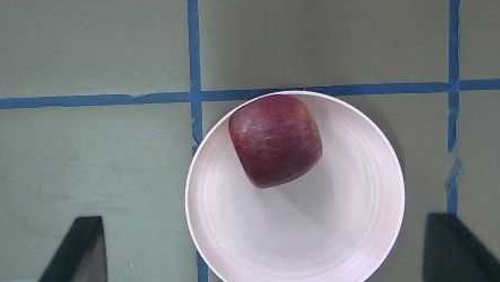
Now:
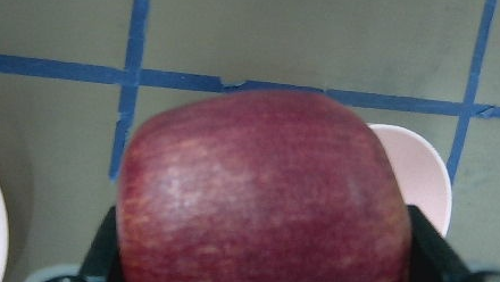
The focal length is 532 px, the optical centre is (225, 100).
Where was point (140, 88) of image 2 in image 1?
[460, 92]
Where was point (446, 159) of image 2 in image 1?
out of view
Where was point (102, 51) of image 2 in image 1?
[434, 73]
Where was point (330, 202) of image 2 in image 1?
moved
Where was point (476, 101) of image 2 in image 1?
out of view
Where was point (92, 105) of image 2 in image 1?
[432, 106]
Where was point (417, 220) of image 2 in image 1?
on the gripper
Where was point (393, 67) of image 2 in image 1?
out of view
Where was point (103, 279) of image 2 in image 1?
on the gripper
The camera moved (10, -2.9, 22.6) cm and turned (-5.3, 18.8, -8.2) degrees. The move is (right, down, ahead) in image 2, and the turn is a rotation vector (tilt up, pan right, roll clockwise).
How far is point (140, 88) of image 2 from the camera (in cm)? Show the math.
Match in image 1: (460, 92)
Lens distortion: small
With the camera's turn undone = (460, 92) rotated by (5.3, -18.8, 8.2) degrees = (275, 64)
Disparity in x = 275 - 140 = 135 px
Pixels from centre = 275 - 225 = 50 px
Depth = (focal length * move right - pixels from centre * move ahead) / disparity = (532 * 10 - 50 * 22.6) / 135 = (5320 - 1130) / 135 = 4190 / 135 = 31.0 cm
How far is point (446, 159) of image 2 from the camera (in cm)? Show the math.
Match in image 1: out of view, so can't triangulate
Depth: about 39.1 cm
